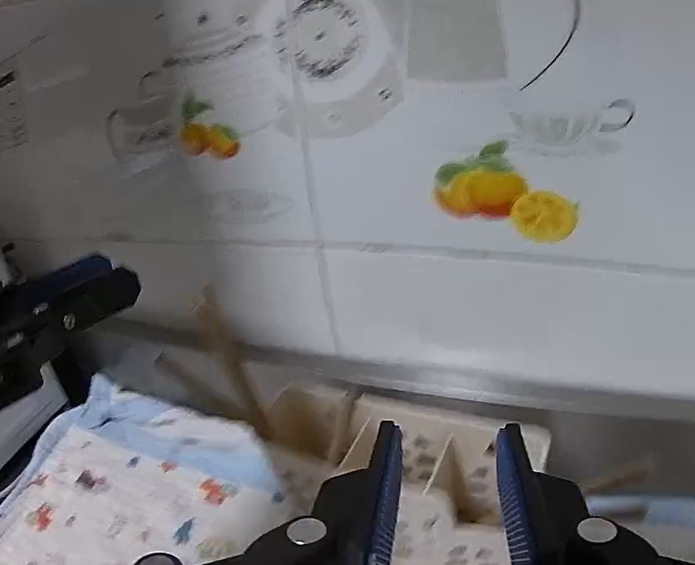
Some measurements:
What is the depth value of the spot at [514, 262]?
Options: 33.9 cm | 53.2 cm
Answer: 33.9 cm
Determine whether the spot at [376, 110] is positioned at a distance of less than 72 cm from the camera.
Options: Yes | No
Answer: Yes
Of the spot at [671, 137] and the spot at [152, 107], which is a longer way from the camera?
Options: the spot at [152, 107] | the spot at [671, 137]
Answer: the spot at [152, 107]
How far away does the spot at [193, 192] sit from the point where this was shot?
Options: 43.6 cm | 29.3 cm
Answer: 43.6 cm
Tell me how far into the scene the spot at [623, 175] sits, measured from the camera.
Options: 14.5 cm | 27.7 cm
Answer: 27.7 cm
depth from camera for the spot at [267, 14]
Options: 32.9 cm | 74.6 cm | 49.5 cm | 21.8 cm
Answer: 32.9 cm
